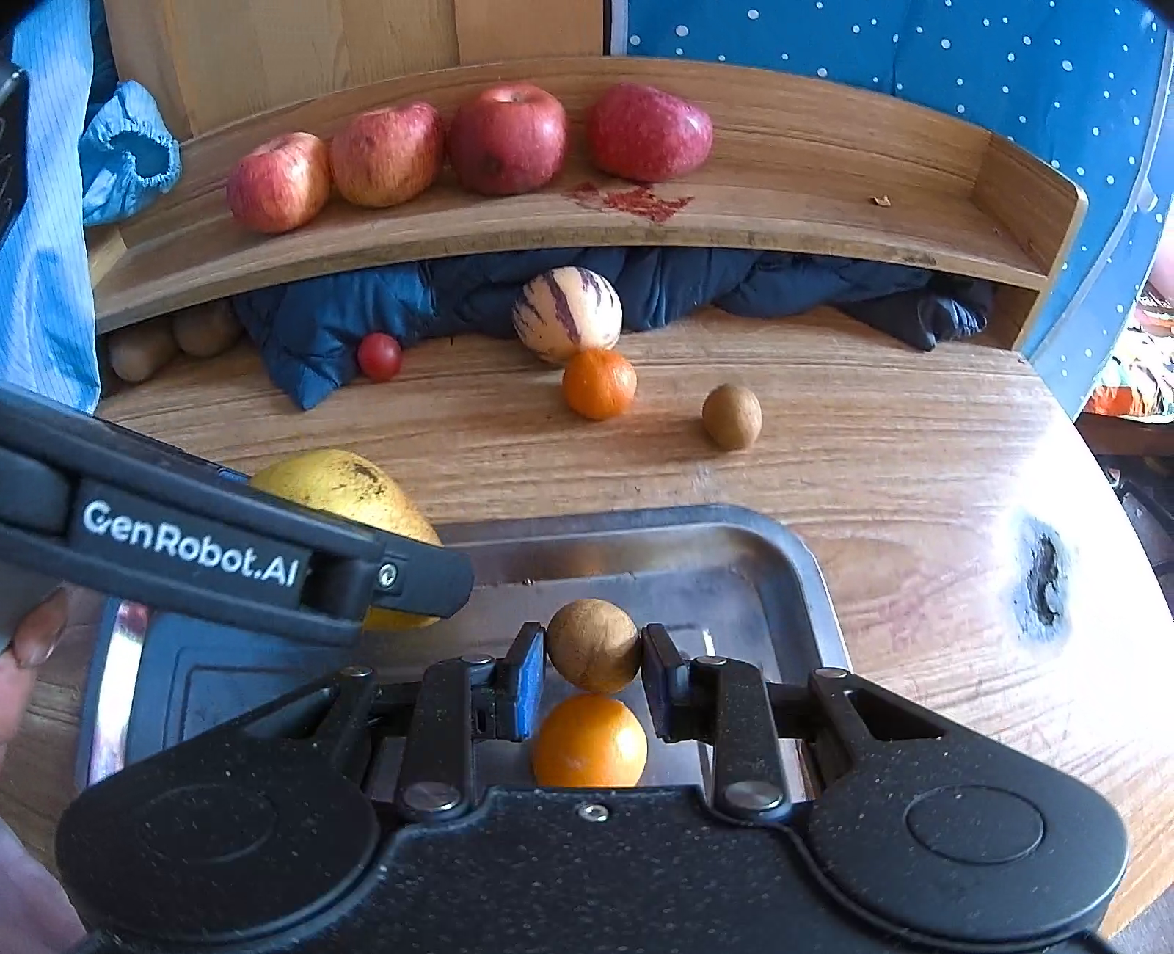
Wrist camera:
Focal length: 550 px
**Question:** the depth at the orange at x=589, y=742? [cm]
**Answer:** Looks like 14.0cm.

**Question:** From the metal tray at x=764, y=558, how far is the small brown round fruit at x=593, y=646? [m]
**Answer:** ~0.090m

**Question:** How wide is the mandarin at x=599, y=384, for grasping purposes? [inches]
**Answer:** My estimate is 1.3in.

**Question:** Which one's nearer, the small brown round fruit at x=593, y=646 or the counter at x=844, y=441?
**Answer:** It's the small brown round fruit.

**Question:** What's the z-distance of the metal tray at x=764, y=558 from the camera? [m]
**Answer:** 0.196m.

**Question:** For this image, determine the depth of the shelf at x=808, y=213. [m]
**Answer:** Roughly 0.253m from the viewpoint.

